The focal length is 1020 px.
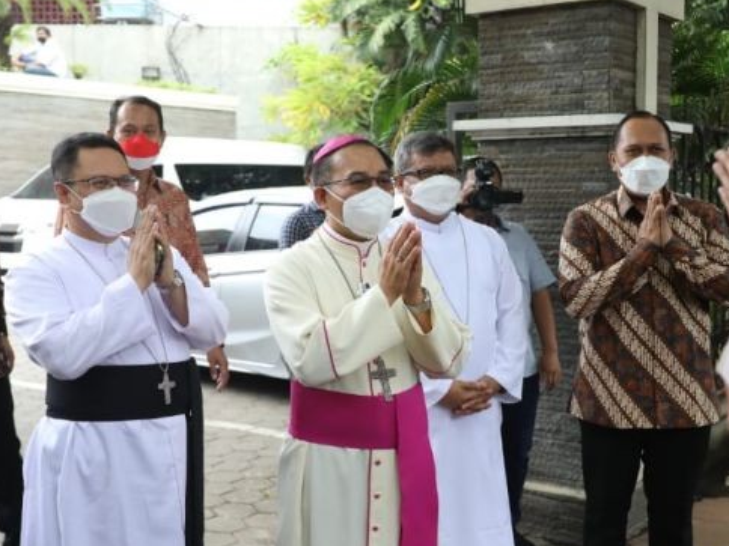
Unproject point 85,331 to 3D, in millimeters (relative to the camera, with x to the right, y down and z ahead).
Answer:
(-783, 166, 2931)

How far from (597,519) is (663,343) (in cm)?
69

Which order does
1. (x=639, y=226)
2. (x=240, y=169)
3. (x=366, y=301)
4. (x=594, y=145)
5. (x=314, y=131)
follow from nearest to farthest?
(x=366, y=301)
(x=639, y=226)
(x=594, y=145)
(x=240, y=169)
(x=314, y=131)

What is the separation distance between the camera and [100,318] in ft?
9.61

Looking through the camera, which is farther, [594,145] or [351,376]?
[594,145]

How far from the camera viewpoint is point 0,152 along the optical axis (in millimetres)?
19386

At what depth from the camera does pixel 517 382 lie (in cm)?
400

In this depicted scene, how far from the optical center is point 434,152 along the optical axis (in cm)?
386

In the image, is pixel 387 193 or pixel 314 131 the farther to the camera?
pixel 314 131

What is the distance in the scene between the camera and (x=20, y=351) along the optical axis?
1146 cm

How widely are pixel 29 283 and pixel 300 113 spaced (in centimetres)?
1692

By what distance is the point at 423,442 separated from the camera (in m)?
2.93

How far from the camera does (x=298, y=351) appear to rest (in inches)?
110

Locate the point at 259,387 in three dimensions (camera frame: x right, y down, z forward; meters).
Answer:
(-0.91, 1.01, 9.02)

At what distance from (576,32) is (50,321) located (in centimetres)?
310

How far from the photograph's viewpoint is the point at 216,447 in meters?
7.09

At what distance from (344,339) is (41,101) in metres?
18.5

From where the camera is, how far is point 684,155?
545 cm

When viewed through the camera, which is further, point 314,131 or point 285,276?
point 314,131

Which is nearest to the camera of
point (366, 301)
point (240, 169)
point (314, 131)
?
point (366, 301)

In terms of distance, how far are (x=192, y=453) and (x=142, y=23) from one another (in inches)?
984

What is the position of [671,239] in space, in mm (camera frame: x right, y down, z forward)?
(1094, -118, 3583)

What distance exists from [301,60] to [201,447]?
708 inches
